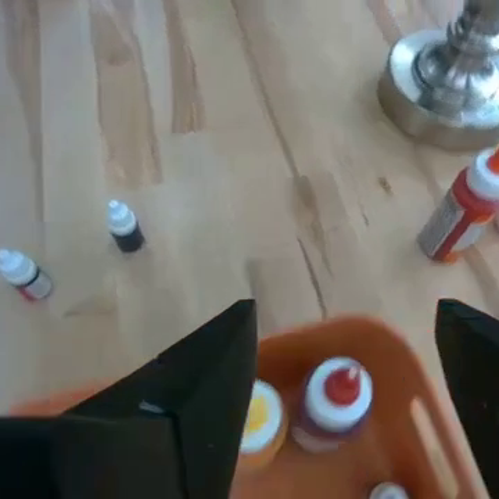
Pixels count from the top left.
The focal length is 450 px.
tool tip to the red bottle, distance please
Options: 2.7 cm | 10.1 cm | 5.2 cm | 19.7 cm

19.7 cm

